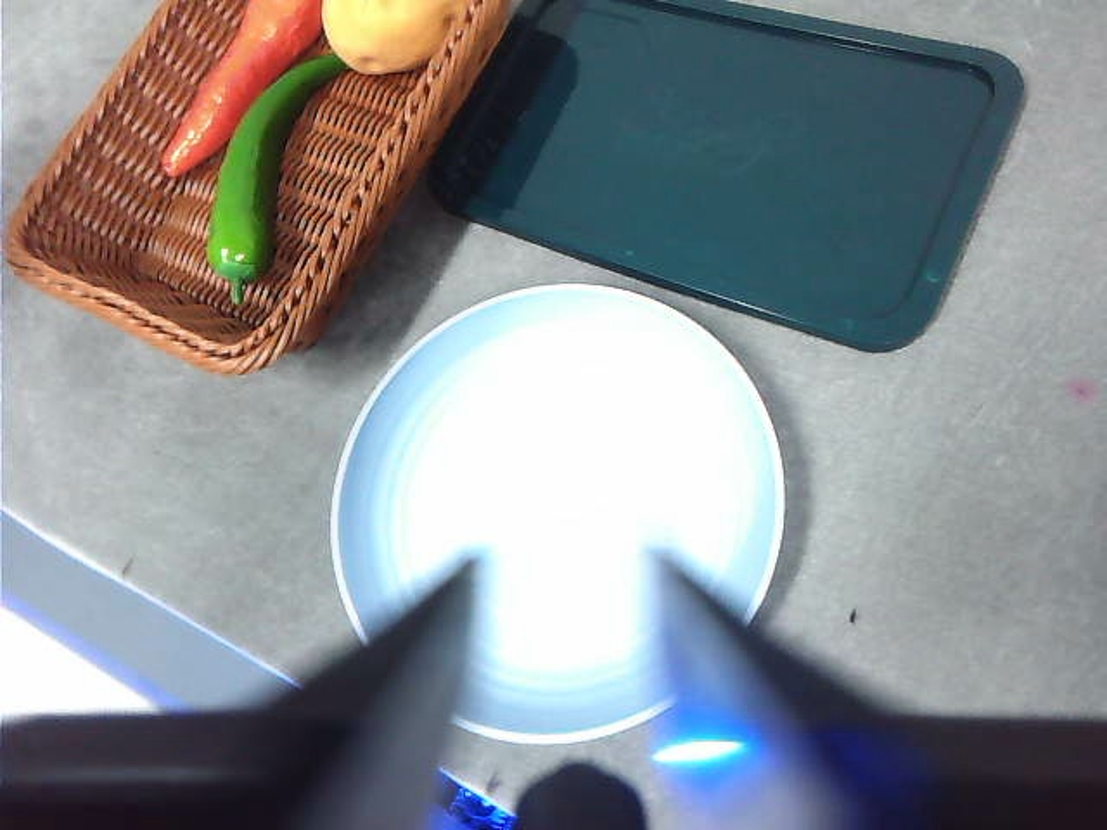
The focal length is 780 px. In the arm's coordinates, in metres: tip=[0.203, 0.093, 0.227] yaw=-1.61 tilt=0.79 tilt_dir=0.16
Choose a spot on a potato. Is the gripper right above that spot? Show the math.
Potato: at (383, 35)
Where the gripper would land: (670, 691)
Error right in the image ~ -0.127 m
Error up in the image ~ 0.315 m
Image right, in the arm's axes = (cos(yaw), sin(yaw)) = (cos(-1.61), sin(-1.61)) = (-0.039, -0.999)
Image up, in the arm's axes = (-sin(yaw), cos(yaw)) = (0.999, -0.039)
Move = error right * image right + error up * image up = -0.127 * (-0.039, -0.999) + 0.315 * (0.999, -0.039) = (0.320, 0.115) m
Goal = tip + move = (0.203, 0.093) + (0.320, 0.115) = (0.523, 0.208) m
Distance to move = sqrt(0.320**2 + 0.115**2) = 0.340 m
Lined up (within 0.02 m)? 0.340 >= 0.02, so no
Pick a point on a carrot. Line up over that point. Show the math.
Carrot: at (279, 30)
Where the gripper would land: (670, 691)
Error right in the image ~ -0.195 m
Error up in the image ~ 0.343 m
Image right, in the arm's axes = (cos(yaw), sin(yaw)) = (cos(-1.61), sin(-1.61)) = (-0.039, -0.999)
Image up, in the arm's axes = (-sin(yaw), cos(yaw)) = (0.999, -0.039)
Move = error right * image right + error up * image up = -0.195 * (-0.039, -0.999) + 0.343 * (0.999, -0.039) = (0.350, 0.181) m
Goal = tip + move = (0.203, 0.093) + (0.350, 0.181) = (0.553, 0.274) m
Distance to move = sqrt(0.350**2 + 0.181**2) = 0.394 m
Lined up already (within 0.02 m)? 0.394 >= 0.02, so no
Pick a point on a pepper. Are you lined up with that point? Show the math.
Pepper: at (239, 234)
Where the gripper would land: (670, 691)
Error right in the image ~ -0.203 m
Error up in the image ~ 0.216 m
Image right, in the arm's axes = (cos(yaw), sin(yaw)) = (cos(-1.61), sin(-1.61)) = (-0.039, -0.999)
Image up, in the arm's axes = (-sin(yaw), cos(yaw)) = (0.999, -0.039)
Move = error right * image right + error up * image up = -0.203 * (-0.039, -0.999) + 0.216 * (0.999, -0.039) = (0.224, 0.194) m
Goal = tip + move = (0.203, 0.093) + (0.224, 0.194) = (0.427, 0.287) m
Distance to move = sqrt(0.224**2 + 0.194**2) = 0.296 m
Lined up (within 0.02 m)? 0.296 >= 0.02, so no
